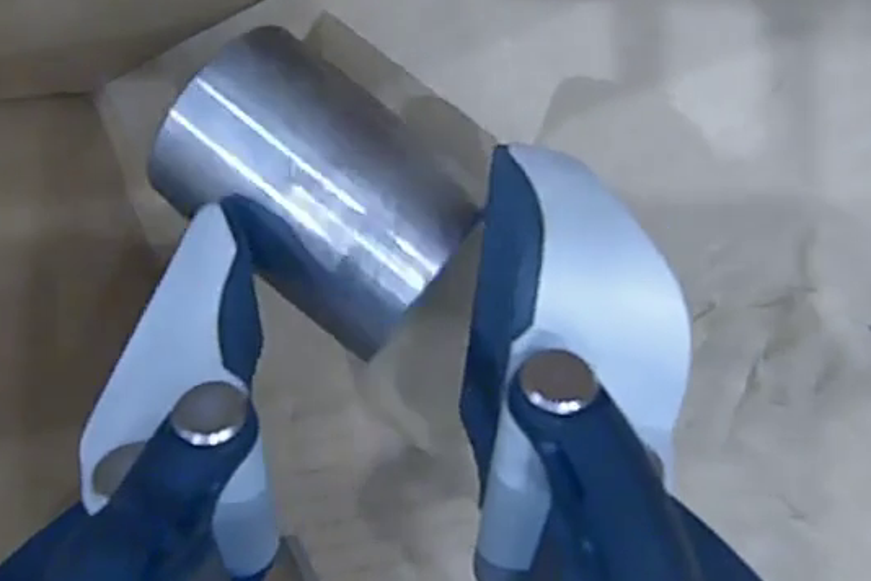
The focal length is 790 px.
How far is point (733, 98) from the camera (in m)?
0.143
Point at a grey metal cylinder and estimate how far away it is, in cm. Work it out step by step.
Position in the image: (348, 209)
Edges: (191, 83), (431, 280)
Apparent size = sqrt((431 - 191)**2 + (280 - 83)**2) = 310 px
Actual size ~ 5.2 cm
Distance = focal length * actual size / apparent size = 790 * 5.2 / 310 = 13.3 cm
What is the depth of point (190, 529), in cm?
7.8
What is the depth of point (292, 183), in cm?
13.2
